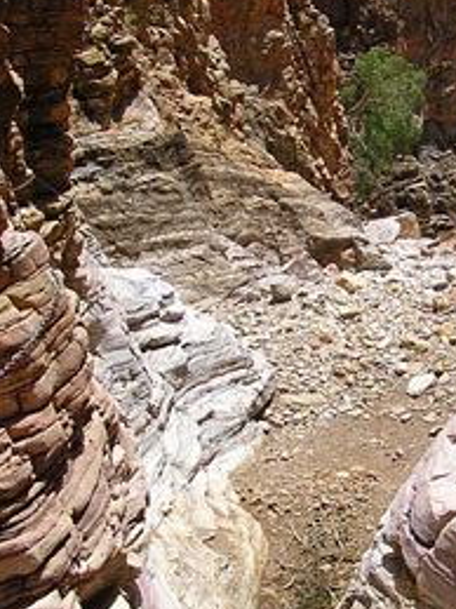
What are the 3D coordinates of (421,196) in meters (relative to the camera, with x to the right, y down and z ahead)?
(6.84, -3.82, 42.85)

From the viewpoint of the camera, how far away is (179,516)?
1624 cm

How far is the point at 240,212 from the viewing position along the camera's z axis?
82.4 feet

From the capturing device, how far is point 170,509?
16.1 m

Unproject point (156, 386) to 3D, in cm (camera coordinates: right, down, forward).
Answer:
(-105, 121, 1832)

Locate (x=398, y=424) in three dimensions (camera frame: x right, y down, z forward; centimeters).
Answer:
(279, 196, 1994)

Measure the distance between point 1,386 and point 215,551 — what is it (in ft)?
24.2

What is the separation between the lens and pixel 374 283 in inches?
975

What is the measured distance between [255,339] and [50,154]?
9316mm

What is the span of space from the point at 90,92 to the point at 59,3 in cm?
989

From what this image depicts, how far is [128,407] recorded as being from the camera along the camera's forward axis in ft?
55.3

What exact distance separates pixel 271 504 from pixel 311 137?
63.0 ft

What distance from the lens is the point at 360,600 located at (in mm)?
14918

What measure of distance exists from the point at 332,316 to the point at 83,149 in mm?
5604

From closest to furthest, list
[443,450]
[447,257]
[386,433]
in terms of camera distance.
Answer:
[443,450] < [386,433] < [447,257]

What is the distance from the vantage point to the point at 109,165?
905 inches

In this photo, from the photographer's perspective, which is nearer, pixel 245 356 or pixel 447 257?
pixel 245 356

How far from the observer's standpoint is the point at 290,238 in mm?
25564

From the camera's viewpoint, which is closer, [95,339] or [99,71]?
[95,339]

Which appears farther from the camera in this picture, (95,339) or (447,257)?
(447,257)

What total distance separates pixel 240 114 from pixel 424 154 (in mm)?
14925

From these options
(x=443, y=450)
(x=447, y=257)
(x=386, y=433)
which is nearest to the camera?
(x=443, y=450)

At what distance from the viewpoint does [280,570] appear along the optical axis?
17605mm
